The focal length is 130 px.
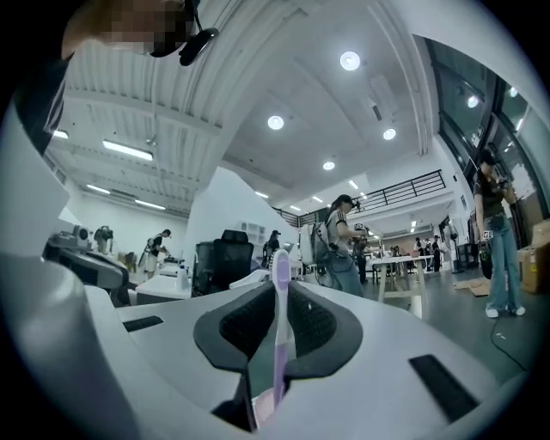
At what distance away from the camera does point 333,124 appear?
169.98 inches

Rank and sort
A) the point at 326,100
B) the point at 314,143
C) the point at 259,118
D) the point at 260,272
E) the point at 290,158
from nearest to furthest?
1. the point at 260,272
2. the point at 326,100
3. the point at 259,118
4. the point at 314,143
5. the point at 290,158

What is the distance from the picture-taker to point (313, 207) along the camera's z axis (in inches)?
392.44

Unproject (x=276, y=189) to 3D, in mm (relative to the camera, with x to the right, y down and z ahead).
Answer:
(-277, -2041, 8938)

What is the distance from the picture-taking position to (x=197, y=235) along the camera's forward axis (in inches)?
101.87

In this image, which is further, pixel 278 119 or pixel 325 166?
pixel 325 166

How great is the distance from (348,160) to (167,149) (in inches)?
288.69

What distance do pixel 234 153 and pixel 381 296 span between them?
7116mm

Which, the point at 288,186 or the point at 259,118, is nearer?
the point at 259,118

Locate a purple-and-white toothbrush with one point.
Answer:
(281,318)

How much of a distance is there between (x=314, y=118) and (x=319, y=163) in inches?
103.56

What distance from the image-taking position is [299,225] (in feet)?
26.850

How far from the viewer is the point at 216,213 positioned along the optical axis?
3.136 m

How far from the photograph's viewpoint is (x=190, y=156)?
2185 mm

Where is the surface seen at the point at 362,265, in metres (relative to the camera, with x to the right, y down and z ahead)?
(2.412, 1.398, 3.331)

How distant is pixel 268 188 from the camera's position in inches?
346.97

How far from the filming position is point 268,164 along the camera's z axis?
673.9cm

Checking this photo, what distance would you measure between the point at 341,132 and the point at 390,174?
2.829 meters
